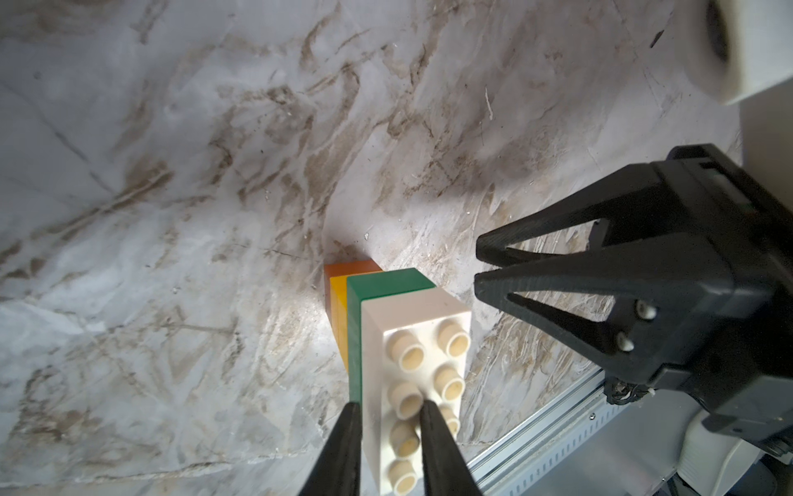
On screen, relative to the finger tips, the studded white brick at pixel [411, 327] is higher.
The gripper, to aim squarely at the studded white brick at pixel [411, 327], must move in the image up.
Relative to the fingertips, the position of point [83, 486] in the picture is lower.
